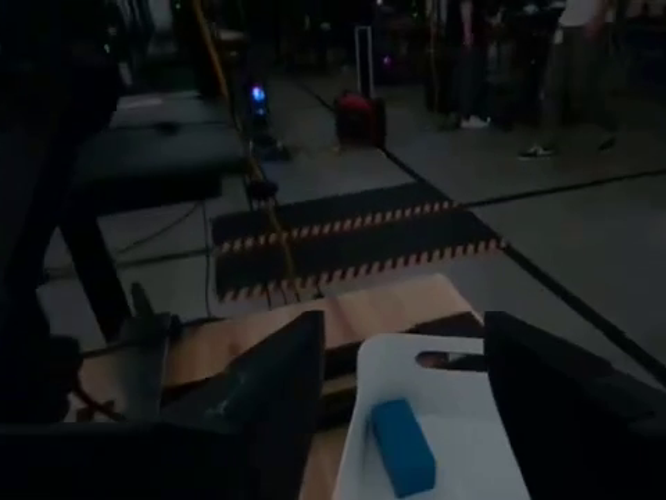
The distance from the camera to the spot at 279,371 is 0.07 metres.
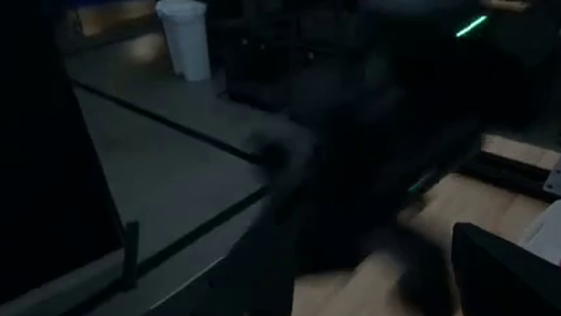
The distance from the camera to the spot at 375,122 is 0.22 metres.
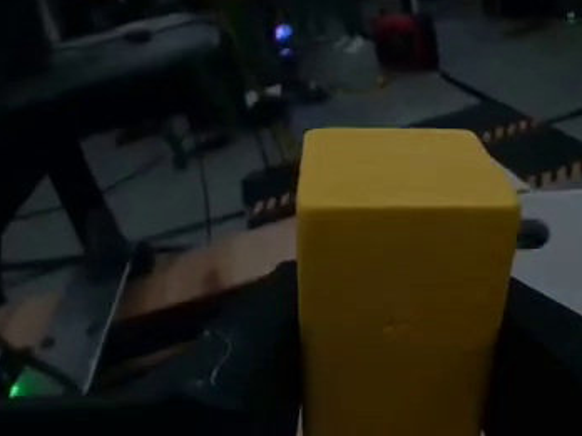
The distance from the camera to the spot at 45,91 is 0.56 metres.
